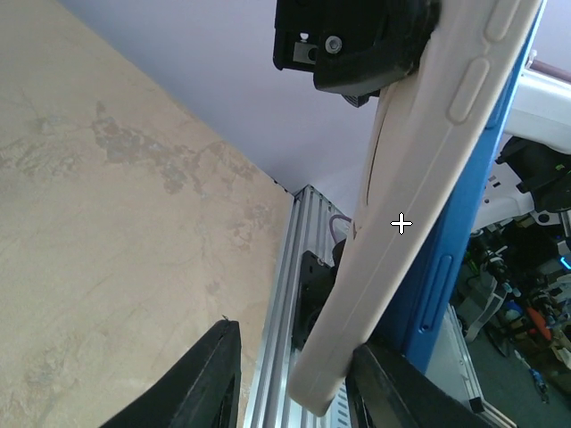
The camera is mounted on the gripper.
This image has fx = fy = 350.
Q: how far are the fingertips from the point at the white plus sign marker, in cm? 4.5
